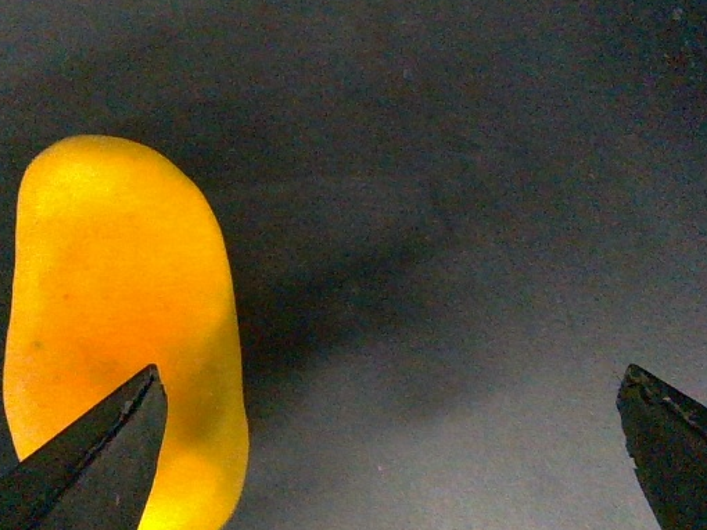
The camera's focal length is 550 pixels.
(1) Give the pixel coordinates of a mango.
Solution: (117, 332)
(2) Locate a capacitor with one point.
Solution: not visible
